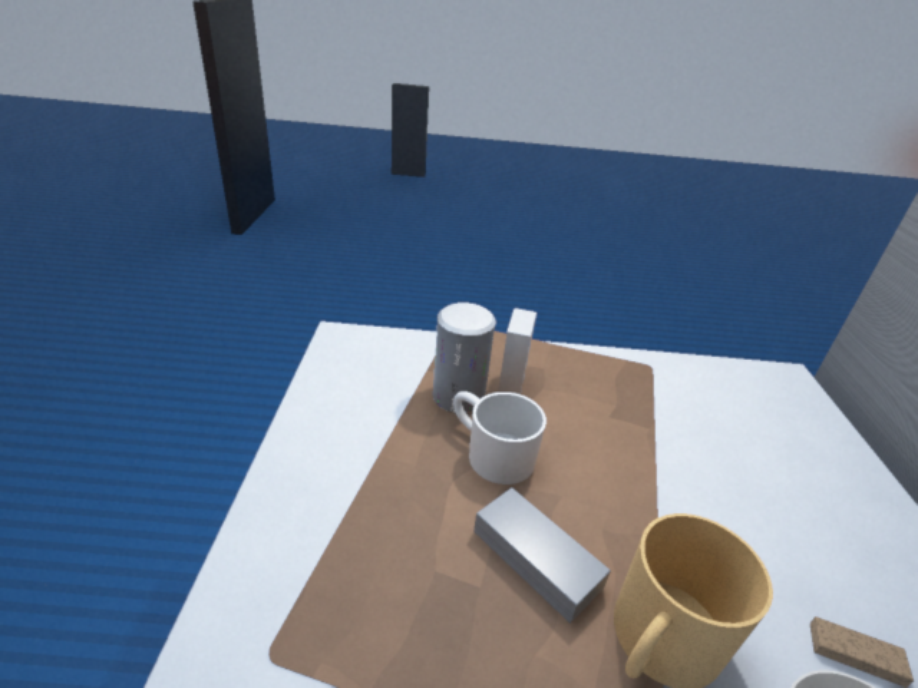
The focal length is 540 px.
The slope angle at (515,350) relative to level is 90°.
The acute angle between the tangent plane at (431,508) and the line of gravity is 90°.
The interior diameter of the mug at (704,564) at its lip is 3.5in.
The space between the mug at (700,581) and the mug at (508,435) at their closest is 5.6in.
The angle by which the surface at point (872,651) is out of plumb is 90°.
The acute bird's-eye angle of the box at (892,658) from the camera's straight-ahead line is 71°.
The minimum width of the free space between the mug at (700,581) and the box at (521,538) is 0.5in.
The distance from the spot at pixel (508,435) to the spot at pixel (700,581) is 9.5in.
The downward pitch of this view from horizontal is 34°.
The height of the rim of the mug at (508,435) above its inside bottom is 2.3in.
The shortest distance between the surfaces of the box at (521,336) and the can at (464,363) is 0.6in.
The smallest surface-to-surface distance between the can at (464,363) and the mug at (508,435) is 0.5in.
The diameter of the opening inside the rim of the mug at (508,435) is 2.8in.
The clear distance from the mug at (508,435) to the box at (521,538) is 1.1in.
